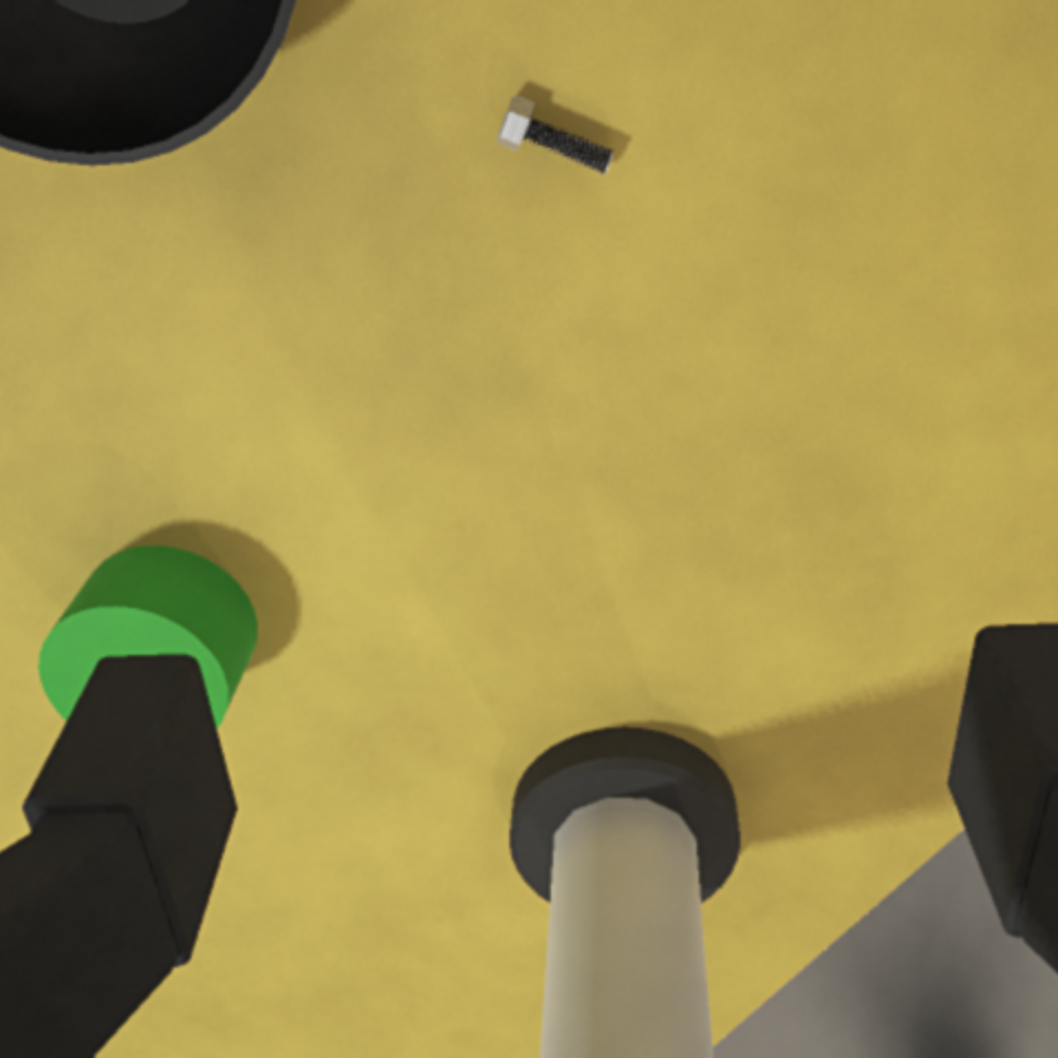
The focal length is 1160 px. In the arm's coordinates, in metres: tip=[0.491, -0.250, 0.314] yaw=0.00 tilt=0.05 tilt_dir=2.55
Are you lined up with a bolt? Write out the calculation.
Bolt: pixel (549, 137)
Going straight down, the gripper lands at: (609, 132)
Offset right in the image ≈ -0.017 m
Offset up in the image ≈ 0.001 m
Image right, in the arm's axes = (cos(yaw), sin(yaw)) = (cos(0.00), sin(0.00)) = (1.000, 0.000)
Image up, in the arm's axes = (-sin(yaw), cos(yaw)) = (0.000, 1.000)
Move = offset right × image right + offset up × image up = -0.017 × (1.000, 0.000) + 0.001 × (0.000, 1.000) = (-0.017, 0.001) m
Target = tip + move = (0.491, -0.250) + (-0.017, 0.001) = (0.474, -0.249) m
Distance to move = √((-0.017)² + 0.001²) = 0.017 m
Lined up (within 0.02 m)? 0.017 < 0.02, so yes
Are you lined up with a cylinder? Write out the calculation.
Cylinder: pixel (153, 618)
Going straight down, the gripper lands at: (609, 132)
Offset right in the image ≈ -0.150 m
Offset up in the image ≈ -0.140 m
Image right, in the arm's axes = (cos(yaw), sin(yaw)) = (cos(0.00), sin(0.00)) = (1.000, 0.000)
Image up, in the arm's axes = (-sin(yaw), cos(yaw)) = (0.000, 1.000)
Move = offset right × image right + offset up × image up = -0.150 × (1.000, 0.000) + (-0.140) × (0.000, 1.000) = (-0.150, -0.140) m
Target = tip + move = (0.491, -0.250) + (-0.150, -0.140) = (0.341, -0.390) m
Distance to move = √((-0.150)² + (-0.140)²) = 0.205 m
Lined up (within 0.02 m)? 0.205 ≥ 0.02, so no
